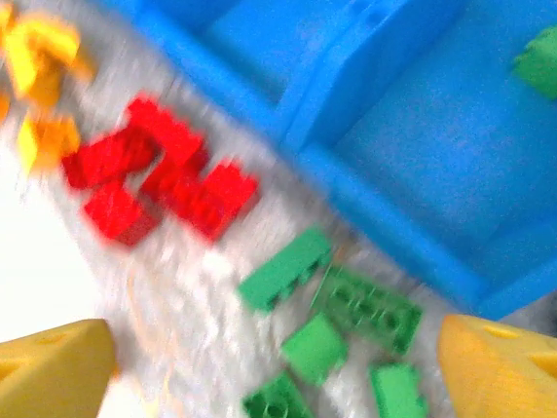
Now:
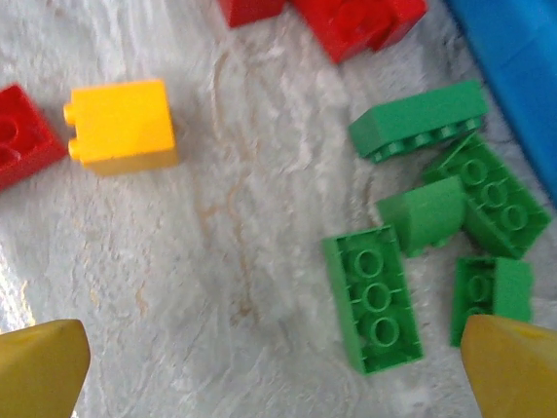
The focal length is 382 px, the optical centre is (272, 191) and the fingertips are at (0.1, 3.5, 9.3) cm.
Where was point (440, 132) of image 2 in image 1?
[300, 279]
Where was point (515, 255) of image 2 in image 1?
[398, 358]
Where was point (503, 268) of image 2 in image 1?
[386, 379]
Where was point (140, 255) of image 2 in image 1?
out of view
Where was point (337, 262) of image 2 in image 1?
out of view
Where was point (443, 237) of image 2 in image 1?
[334, 362]
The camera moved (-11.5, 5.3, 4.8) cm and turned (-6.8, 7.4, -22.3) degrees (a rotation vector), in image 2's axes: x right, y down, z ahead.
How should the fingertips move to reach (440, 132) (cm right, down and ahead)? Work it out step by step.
Match in image 1: (300, 279)
Lens distortion: small
With the camera's turn undone = (300, 279) rotated by (6.8, -7.4, 22.3) degrees = (225, 228)
Parallax in x = 225 − 440 = -215 px
Pixels from centre = 225 − 272 = -47 px
Depth = (focal length × move right − pixels from centre × move ahead) / parallax = (382 × (-11.5) − (-47) × 4.8) / (-215) = (-4393 − (-225.6)) / (-215) = -4167.4 / (-215) = 19.4 cm
Right of the camera = (x − centre x) × depth / focal length = (440 − 272) × 19.4 / 382 = 8.5 cm
Down from the camera = (y − centre y) × depth / focal length = (132 − 191) × 19.4 / 382 = -3.0 cm
From the fingertips = (right, down, depth) − fingertips = (8.5, -3.0, 19.4) − (0.1, 3.5, 9.3) = (8.4, -6.5, 10.1) cm
Would the fingertips close on that exact spot? no
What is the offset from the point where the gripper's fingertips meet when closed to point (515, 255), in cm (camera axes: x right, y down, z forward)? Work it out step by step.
Match in image 1: (398, 358)
Lens distortion: small
With the camera's turn undone = (398, 358) rotated by (6.8, -7.4, 22.3) degrees = (283, 328)
Parallax in x = 283 − 515 = -232 px
Pixels from centre = 283 − 272 = 11 px
Depth = (focal length × move right − pixels from centre × move ahead) / parallax = (382 × (-11.5) − 11 × 4.8) / (-232) = (-4393 − 52.8) / (-232) = -4445.8 / (-232) = 19.2 cm
Right of the camera ≈ 12.4 cm
Down from the camera ≈ 3.3 cm
From the fingertips = (right, down, depth) − fingertips = (12.4, 3.3, 19.2) − (0.1, 3.5, 9.3) = (12.3, -0.2, 9.9) cm
Would the fingertips close on that exact spot? no
